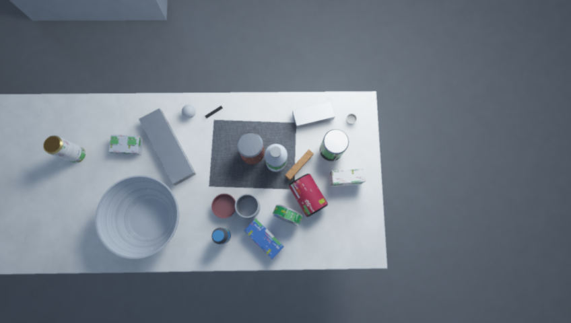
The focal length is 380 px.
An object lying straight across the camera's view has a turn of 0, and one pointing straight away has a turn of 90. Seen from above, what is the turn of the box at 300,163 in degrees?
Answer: 48
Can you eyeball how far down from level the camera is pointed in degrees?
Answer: 79
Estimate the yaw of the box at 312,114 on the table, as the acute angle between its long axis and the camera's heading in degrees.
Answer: 72
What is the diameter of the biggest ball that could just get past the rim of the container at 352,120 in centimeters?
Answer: 3.0
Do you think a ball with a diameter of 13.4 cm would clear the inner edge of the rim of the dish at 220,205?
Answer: No
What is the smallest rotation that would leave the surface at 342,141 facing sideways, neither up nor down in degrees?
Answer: 90
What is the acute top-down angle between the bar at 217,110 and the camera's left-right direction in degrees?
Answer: 34
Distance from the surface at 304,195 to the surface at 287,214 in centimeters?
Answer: 7.6
